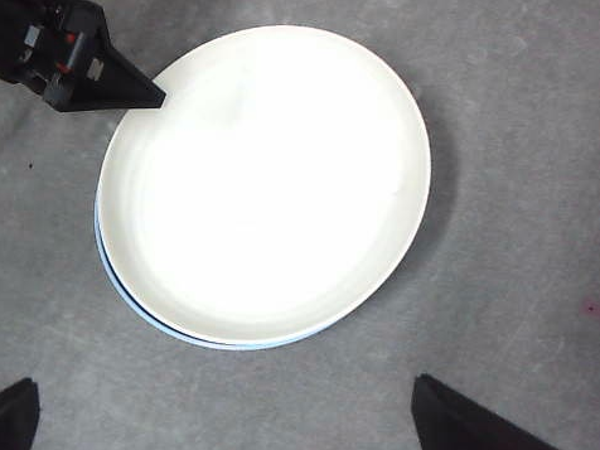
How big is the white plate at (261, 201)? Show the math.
Actual size: about 20.8 cm
Edge pixels: (155, 317), (374, 55)
Apparent size = sqrt((374 - 155)^2 + (317 - 55)^2) = 341 px
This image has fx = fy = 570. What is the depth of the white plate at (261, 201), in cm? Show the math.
Depth = focal length * actual size / apparent size = 570 * 20.8 / 341 = 34.8 cm
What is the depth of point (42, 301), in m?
0.386
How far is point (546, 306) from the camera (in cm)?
31.5
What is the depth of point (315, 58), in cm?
36.4
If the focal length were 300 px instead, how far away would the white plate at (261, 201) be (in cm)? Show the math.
Depth = focal length * actual size / apparent size = 300 * 20.8 / 341 = 18.3 cm
